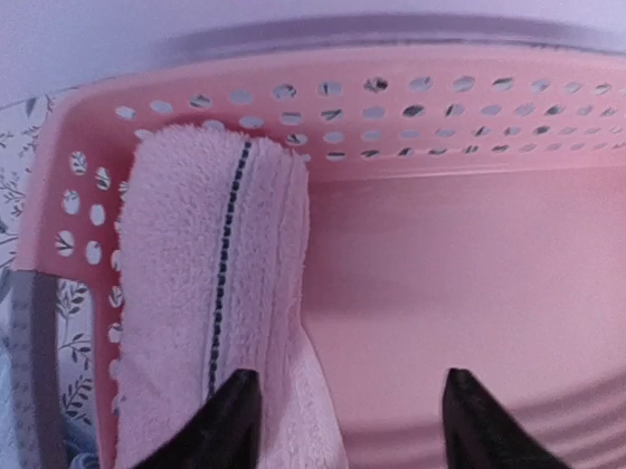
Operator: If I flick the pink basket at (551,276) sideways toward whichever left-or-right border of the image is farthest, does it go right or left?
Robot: Left
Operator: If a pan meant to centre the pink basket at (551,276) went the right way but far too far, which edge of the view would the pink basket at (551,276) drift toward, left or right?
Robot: Left
